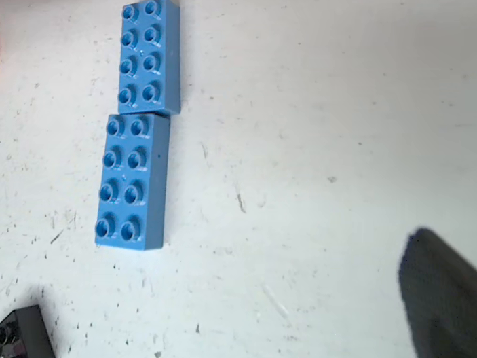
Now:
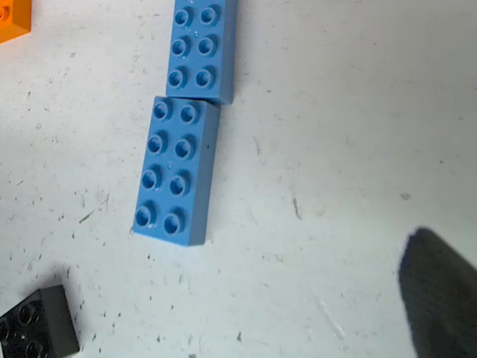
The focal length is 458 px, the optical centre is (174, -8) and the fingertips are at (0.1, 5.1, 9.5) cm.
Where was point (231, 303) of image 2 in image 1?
[188, 298]
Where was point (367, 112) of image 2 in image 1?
[296, 107]
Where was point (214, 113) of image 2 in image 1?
[163, 124]
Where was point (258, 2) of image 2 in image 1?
[197, 17]
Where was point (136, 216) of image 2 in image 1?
[96, 228]
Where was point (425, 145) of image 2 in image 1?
[346, 130]
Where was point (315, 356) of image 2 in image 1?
[263, 336]
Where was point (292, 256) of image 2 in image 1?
[239, 247]
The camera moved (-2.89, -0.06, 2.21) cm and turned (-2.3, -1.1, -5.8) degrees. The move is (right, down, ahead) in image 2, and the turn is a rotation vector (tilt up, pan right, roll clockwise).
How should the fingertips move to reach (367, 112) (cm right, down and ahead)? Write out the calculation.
Match in image 1: (296, 107)
Lens distortion: small
With the camera's turn undone = (296, 107) rotated by (2.3, 1.1, 5.8) degrees = (293, 100)
Shift in x = 293 - 367 = -74 px
Pixels from centre = 293 - 174 = 119 px
Depth = (focal length · move right - pixels from centre · move ahead) / shift = (458 · (-2.89) - 119 · 2.21) / (-74) = (-1323.62 - 262.99) / (-74) = -1586.61 / (-74) = 21.4 cm
Right of the camera ≈ 9.0 cm
Down from the camera ≈ 5.3 cm
Offset = (right, down, depth) - fingertips = (9.0, 5.3, 21.4) - (0.1, 5.1, 9.5) = (8.9, 0.2, 11.9) cm
Between the fingers? no
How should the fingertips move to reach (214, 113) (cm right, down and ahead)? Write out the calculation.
Match in image 1: (163, 124)
Lens distortion: small
With the camera's turn undone = (163, 124) rotated by (2.3, 1.1, 5.8) degrees = (160, 103)
Shift in x = 160 - 214 = -54 px
Pixels from centre = 160 - 174 = -14 px
Depth = (focal length · move right - pixels from centre · move ahead) / shift = (458 · (-2.89) - (-14) · 2.21) / (-54) = (-1323.62 - (-30.94)) / (-54) = -1292.68 / (-54) = 23.9 cm
Right of the camera ≈ 2.1 cm
Down from the camera ≈ 5.9 cm
Offset = (right, down, depth) - fingertips = (2.1, 5.9, 23.9) - (0.1, 5.1, 9.5) = (2.0, 0.8, 14.4) cm
Between the fingers? no
